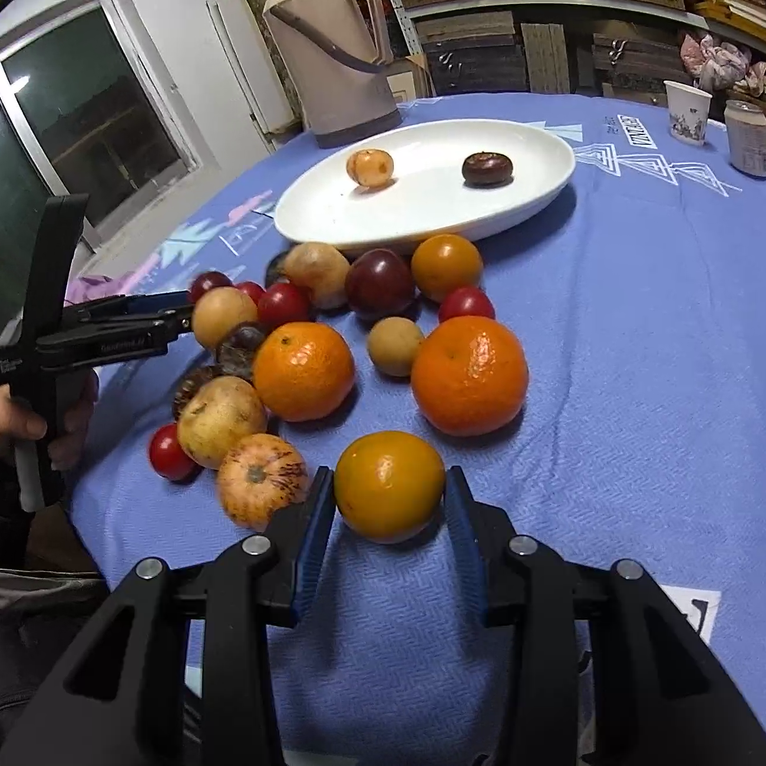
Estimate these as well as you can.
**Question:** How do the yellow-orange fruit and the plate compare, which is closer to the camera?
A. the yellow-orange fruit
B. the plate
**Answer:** A.

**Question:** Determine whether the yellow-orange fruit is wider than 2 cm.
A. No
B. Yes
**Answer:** B.

